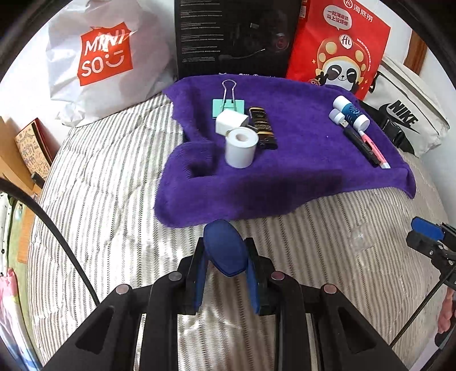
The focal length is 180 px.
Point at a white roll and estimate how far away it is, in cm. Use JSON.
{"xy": [241, 142], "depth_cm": 15.0}
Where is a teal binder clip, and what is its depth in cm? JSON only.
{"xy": [219, 104], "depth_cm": 20.3}
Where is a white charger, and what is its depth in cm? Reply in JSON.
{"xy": [228, 120], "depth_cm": 17.3}
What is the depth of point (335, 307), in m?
0.05
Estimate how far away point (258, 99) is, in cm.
24.3
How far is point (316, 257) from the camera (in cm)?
13.5
